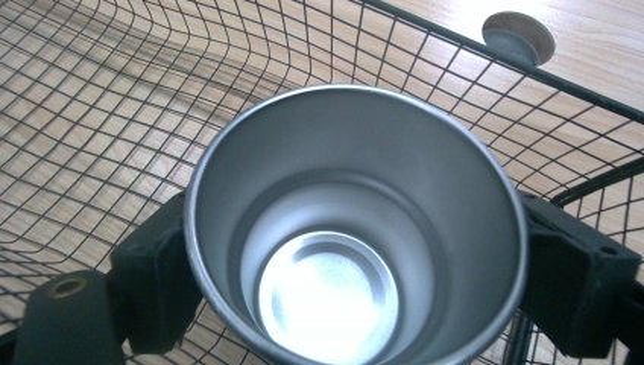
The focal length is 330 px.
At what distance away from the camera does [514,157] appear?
17.9 cm

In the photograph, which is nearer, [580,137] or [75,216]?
[75,216]

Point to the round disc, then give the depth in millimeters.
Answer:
(518,37), 244 millimeters

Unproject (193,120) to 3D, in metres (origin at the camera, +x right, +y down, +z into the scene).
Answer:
(-0.072, -0.034, 0.185)

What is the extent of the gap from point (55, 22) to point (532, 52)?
0.324 meters

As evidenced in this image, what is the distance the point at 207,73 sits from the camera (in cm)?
19.9

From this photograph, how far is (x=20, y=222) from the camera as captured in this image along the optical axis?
0.160 metres

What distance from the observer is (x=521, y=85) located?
0.211 m

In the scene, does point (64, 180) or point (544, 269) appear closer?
point (544, 269)

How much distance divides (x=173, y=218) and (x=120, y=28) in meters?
0.197

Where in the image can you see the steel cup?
(354, 228)

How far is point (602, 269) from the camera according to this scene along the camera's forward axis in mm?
61

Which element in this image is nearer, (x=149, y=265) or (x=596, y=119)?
(x=149, y=265)

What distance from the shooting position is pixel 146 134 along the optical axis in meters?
0.181

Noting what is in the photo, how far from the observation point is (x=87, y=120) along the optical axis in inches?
7.21

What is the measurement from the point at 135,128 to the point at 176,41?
0.065 metres

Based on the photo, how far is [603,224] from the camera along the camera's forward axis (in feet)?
0.576

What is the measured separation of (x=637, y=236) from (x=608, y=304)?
0.517 feet

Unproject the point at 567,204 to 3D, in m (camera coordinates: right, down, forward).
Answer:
(0.126, 0.012, 0.168)
